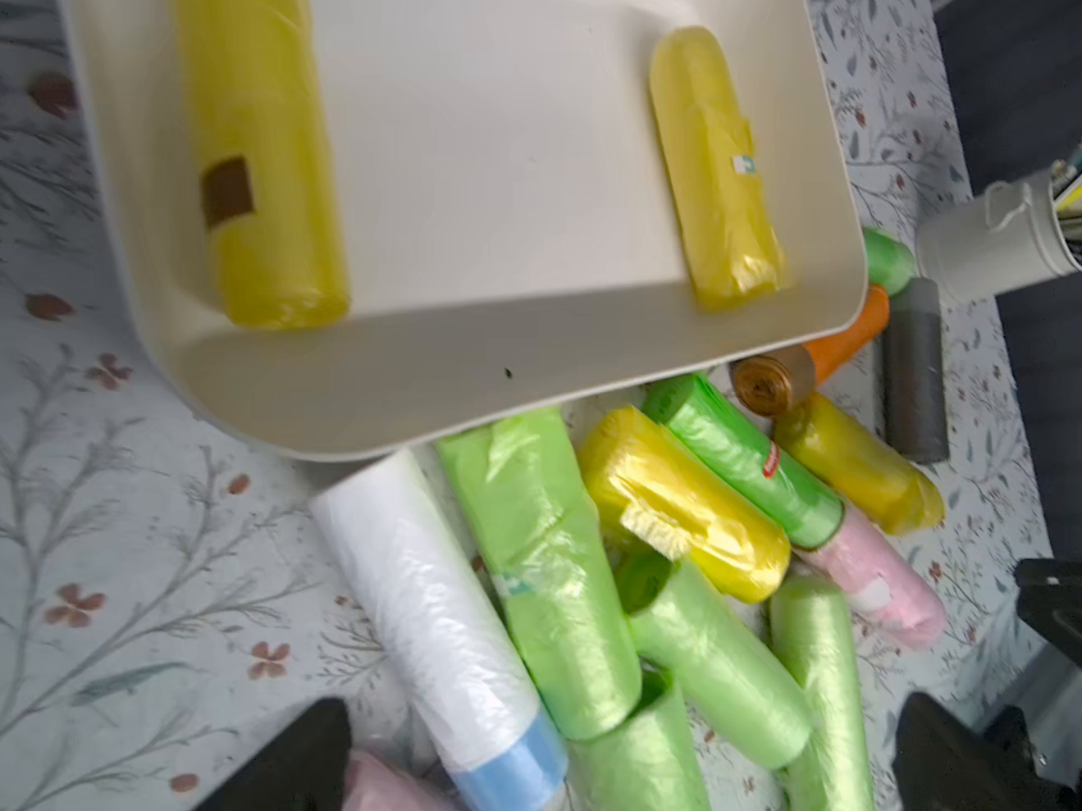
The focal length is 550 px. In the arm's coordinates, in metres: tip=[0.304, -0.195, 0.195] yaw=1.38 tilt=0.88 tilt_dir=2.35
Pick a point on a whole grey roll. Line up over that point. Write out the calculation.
Whole grey roll: at (912, 371)
Spot straight below the gripper: (411, 627)
Gap right in the image ≈ 0.387 m
Gap up in the image ≈ 0.156 m
Image right, in the arm's axes = (cos(yaw), sin(yaw)) = (cos(1.38), sin(1.38)) = (0.190, 0.982)
Image up, in the arm's axes = (-sin(yaw), cos(yaw)) = (-0.982, 0.190)
Move = gap right × image right + gap up × image up = 0.387 × (0.190, 0.982) + 0.156 × (-0.982, 0.190) = (-0.080, 0.410) m
Goal = tip + move = (0.304, -0.195) + (-0.080, 0.410) = (0.224, 0.215) m
Distance to move = √((-0.080)² + 0.410²) = 0.418 m
Lined up before the move (within 0.02 m)? 0.418 ≥ 0.02, so no
